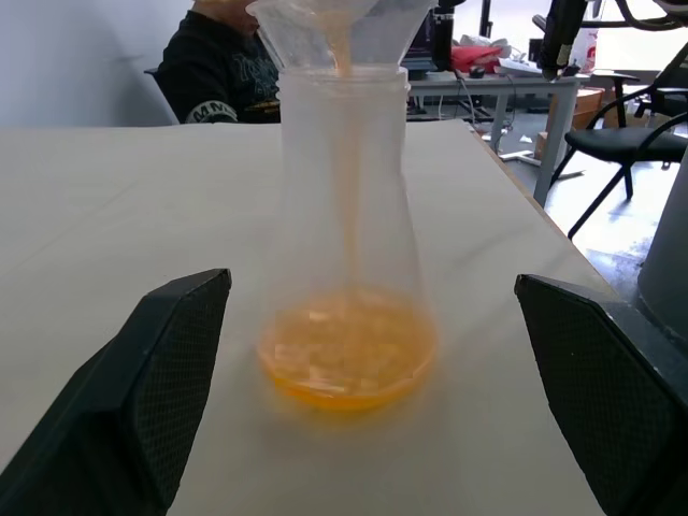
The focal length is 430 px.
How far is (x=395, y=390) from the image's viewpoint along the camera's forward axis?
0.194 m

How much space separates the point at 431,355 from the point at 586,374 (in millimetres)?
143

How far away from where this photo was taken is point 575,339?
0.254 ft

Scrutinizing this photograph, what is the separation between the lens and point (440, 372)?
0.208 m

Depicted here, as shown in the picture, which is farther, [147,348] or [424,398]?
[424,398]

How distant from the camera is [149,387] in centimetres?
6.1

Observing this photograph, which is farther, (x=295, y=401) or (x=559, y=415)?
(x=295, y=401)

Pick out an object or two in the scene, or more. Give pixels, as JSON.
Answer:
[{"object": "funnel", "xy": [341, 27]}, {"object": "bottle", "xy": [346, 216]}]

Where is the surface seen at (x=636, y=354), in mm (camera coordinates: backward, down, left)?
(-63, 14, -44)

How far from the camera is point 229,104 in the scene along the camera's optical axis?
1000 millimetres

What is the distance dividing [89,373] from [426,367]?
170mm

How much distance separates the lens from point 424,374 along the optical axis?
20.6 centimetres

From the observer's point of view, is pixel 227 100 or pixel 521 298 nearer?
pixel 521 298

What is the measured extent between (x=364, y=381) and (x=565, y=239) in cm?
22.3

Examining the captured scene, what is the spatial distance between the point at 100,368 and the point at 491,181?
437 mm

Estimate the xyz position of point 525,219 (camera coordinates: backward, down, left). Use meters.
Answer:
(-0.365, -0.035, -0.158)

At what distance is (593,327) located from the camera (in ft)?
0.237

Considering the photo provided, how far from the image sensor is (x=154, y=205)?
41.2 centimetres
